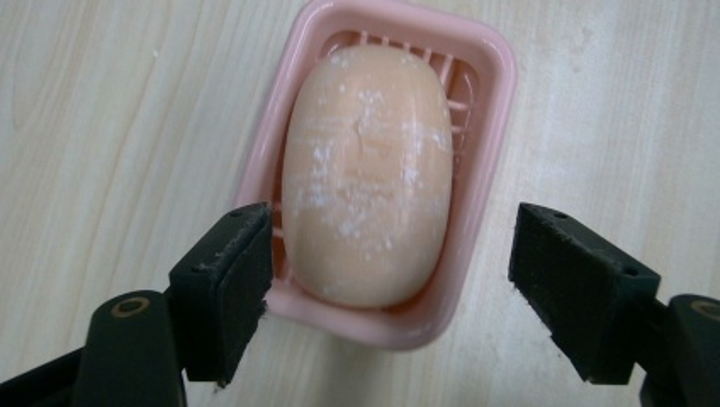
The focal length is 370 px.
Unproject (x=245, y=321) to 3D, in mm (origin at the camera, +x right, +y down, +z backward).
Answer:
(-25, 26, -80)

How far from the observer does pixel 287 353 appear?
0.514ft

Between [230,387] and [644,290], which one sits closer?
[644,290]

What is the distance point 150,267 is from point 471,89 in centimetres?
15.5

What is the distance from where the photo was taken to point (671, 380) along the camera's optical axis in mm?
63

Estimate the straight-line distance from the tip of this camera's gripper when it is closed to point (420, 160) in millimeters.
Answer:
24

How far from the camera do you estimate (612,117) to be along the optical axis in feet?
0.529

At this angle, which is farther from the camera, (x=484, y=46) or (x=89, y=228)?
(x=89, y=228)

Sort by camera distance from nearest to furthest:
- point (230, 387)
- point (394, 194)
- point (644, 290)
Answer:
point (644, 290)
point (394, 194)
point (230, 387)

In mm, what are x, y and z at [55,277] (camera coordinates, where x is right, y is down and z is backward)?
(-135, 33, -162)

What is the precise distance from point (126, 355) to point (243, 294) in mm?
26

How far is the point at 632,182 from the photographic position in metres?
0.159

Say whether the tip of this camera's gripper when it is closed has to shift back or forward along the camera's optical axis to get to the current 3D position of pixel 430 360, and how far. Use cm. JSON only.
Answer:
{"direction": "forward", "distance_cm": 4.1}

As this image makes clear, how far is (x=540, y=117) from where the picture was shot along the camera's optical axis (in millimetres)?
162

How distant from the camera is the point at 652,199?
0.519 feet

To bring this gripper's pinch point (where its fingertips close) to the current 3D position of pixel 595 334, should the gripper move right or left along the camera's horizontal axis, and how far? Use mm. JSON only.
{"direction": "right", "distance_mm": 37}

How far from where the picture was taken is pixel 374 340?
125 millimetres

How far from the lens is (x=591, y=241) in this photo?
0.254ft

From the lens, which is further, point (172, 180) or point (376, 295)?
point (172, 180)

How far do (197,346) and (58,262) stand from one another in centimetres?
13.9

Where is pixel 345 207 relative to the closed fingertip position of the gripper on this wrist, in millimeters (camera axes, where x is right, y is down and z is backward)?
(-14, -6, -3)

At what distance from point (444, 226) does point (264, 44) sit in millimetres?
116

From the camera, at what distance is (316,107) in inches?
4.82

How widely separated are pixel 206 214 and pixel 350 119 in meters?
0.084

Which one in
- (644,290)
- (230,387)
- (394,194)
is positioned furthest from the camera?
(230,387)

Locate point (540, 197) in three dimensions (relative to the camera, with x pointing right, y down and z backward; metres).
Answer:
(0.078, -0.003, -0.159)
